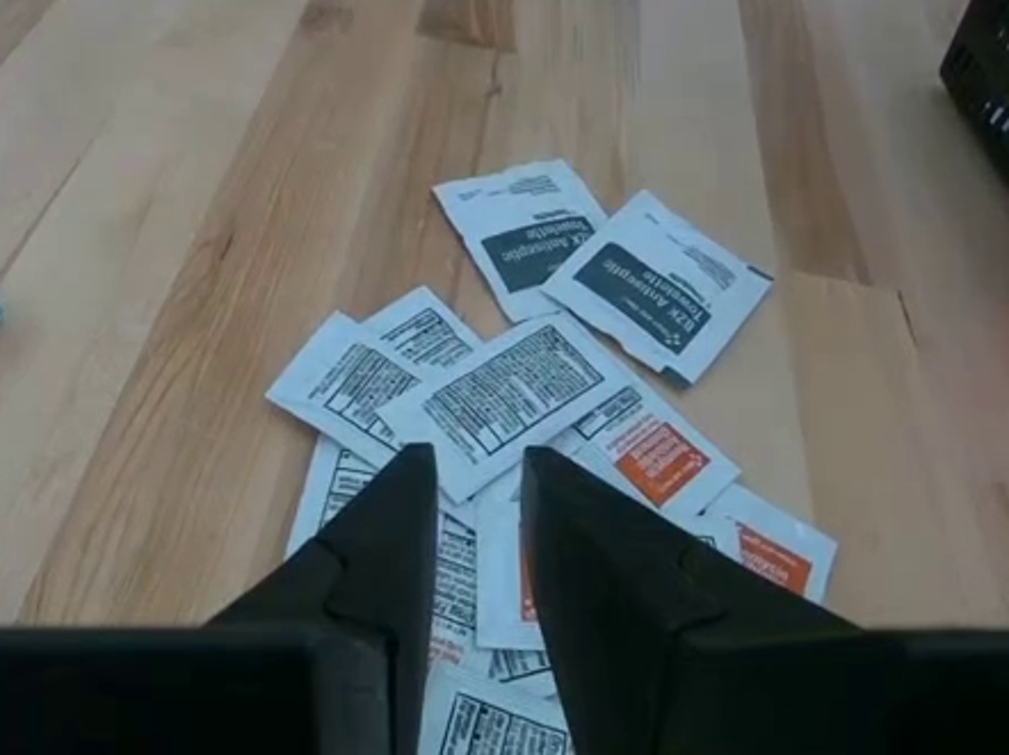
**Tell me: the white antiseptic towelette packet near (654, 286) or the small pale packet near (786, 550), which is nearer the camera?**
the small pale packet

